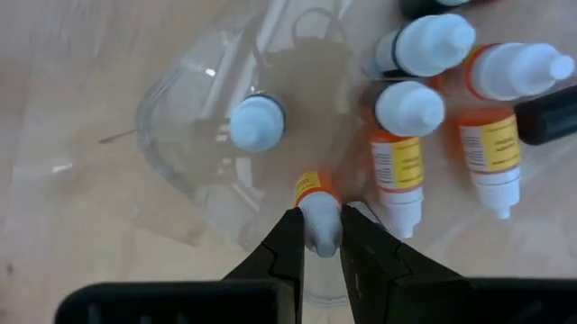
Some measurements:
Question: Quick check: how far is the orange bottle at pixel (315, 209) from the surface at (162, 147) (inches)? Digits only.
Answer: 3.0

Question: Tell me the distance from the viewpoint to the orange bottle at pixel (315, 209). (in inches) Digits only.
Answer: 3.9

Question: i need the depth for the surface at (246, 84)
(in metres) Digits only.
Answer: 0.123

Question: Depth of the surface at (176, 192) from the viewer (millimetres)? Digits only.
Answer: 136

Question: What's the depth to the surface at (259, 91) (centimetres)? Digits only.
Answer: 12.3

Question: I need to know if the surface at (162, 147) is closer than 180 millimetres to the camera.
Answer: Yes

